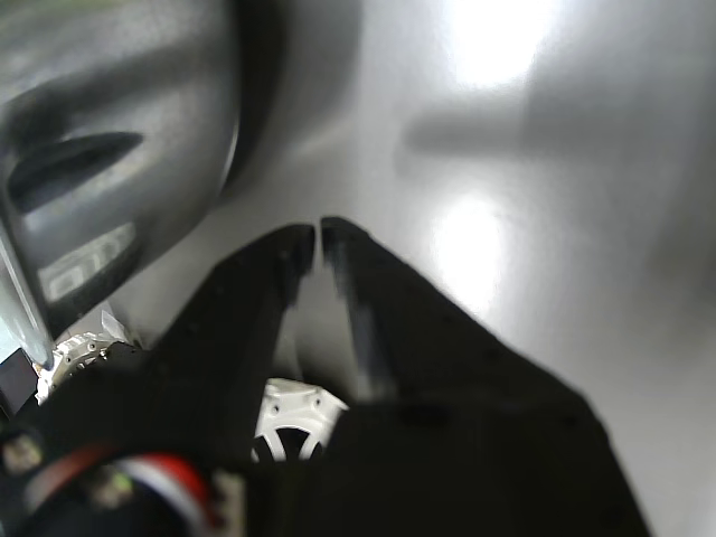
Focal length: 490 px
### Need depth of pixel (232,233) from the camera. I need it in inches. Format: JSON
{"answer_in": 8.4}

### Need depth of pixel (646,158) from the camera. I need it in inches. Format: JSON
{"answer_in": 3.8}

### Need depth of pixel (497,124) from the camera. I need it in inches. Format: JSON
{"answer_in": 4.6}

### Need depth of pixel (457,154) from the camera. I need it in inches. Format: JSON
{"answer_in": 5.1}

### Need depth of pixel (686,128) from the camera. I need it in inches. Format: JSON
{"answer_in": 3.3}

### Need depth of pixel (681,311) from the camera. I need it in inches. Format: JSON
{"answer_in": 4.3}

